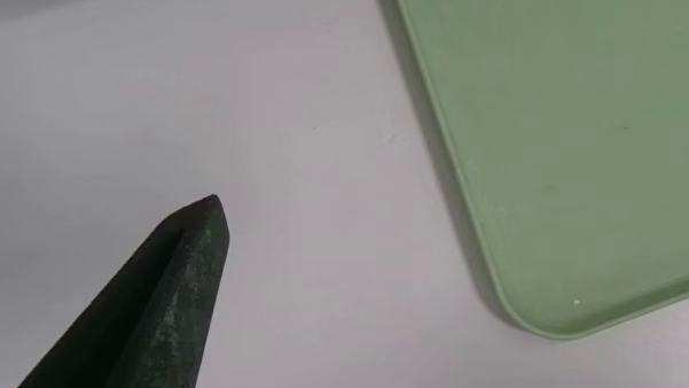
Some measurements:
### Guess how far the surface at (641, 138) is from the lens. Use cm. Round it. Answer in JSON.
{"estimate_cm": 35}

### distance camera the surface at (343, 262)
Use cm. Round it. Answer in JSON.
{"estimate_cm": 35}

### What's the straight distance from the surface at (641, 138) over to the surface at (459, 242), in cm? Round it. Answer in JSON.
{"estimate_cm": 10}

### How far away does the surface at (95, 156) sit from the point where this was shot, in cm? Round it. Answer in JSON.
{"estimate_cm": 36}

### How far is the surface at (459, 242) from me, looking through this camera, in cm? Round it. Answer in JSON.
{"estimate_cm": 35}

